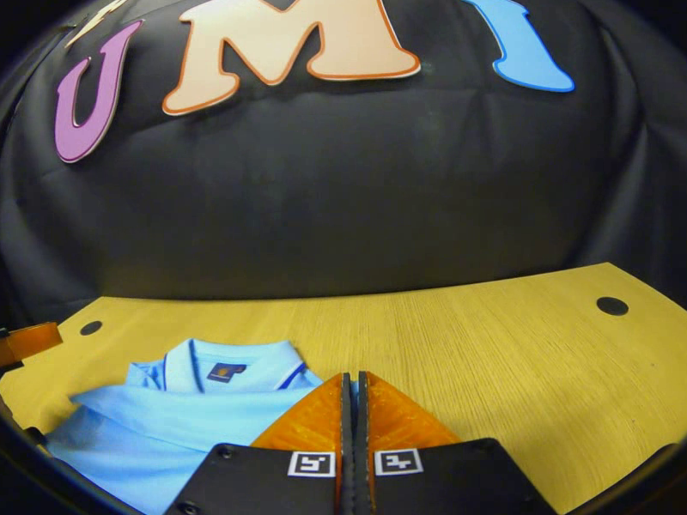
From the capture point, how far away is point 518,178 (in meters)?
0.34

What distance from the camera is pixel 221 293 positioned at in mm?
420

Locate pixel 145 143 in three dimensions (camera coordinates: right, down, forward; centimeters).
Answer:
(-31.2, -19.8, 30.8)

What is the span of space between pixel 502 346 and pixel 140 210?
0.55m

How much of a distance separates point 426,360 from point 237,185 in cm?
33.6

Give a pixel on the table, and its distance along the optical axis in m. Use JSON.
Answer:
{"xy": [494, 367], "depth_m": 0.215}

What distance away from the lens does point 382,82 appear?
0.29m

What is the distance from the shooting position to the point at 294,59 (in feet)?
0.92

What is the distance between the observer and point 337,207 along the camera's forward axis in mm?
358

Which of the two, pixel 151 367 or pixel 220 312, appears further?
pixel 220 312

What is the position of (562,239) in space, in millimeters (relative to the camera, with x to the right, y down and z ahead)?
(388, -35, 372)

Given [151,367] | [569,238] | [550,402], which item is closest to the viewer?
[550,402]

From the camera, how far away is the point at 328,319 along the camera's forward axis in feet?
1.15

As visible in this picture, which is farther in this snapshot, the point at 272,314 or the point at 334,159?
the point at 272,314

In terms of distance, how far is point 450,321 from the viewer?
0.31 meters

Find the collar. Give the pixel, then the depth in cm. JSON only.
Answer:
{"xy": [236, 365], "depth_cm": 27.2}

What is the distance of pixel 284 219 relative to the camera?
36.5cm

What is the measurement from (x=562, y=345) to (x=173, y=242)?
552 mm

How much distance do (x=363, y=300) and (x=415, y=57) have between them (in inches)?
16.24
